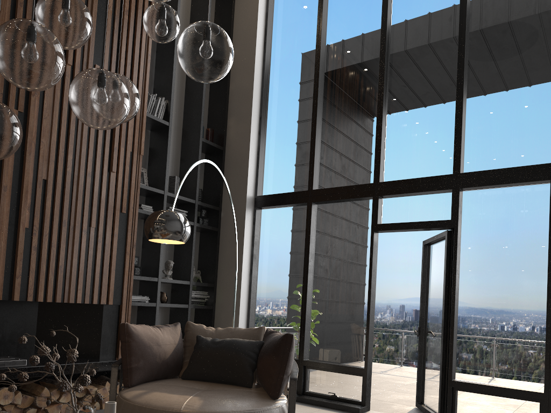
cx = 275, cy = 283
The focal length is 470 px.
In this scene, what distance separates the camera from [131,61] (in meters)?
4.93

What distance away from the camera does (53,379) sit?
171 inches

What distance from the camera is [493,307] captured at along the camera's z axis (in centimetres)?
452

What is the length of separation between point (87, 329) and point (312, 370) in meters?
2.55

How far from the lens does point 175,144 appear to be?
6079 mm

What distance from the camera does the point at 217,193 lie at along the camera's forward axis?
633 cm

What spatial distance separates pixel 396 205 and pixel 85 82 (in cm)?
393

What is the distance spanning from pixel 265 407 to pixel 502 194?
310 centimetres

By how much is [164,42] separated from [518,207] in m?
3.64

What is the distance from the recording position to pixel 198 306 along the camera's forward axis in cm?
601

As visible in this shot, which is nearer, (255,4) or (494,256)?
(494,256)

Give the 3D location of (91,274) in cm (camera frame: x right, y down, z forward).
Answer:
(-180, -8, 460)

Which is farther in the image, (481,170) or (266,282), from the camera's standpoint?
(266,282)

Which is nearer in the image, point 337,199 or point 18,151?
point 18,151

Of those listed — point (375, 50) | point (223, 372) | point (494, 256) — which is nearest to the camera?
point (223, 372)

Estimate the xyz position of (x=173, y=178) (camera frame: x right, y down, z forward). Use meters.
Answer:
(-1.25, -1.29, 5.79)

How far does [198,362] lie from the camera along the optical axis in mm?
4016

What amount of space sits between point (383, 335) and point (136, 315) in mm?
5918

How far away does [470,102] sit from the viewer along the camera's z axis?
479cm

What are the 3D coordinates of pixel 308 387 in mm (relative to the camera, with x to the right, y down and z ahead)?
(395, 1252, 5619)

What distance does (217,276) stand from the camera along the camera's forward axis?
627cm

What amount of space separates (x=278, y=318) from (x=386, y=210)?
1.88 metres

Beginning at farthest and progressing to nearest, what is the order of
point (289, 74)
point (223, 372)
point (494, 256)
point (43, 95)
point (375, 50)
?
point (289, 74), point (375, 50), point (494, 256), point (43, 95), point (223, 372)
